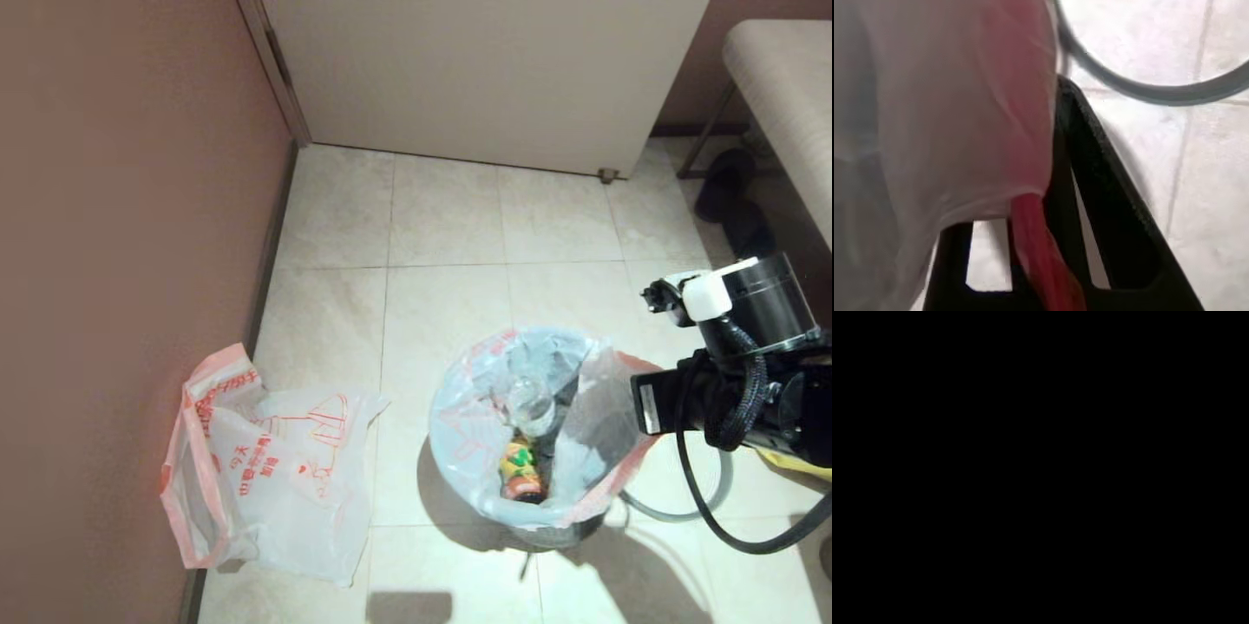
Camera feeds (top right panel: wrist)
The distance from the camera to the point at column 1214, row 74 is 61 cm.
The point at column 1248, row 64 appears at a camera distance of 61 cm.
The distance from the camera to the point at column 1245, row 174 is 65 cm.
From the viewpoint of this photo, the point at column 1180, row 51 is 60 cm away.
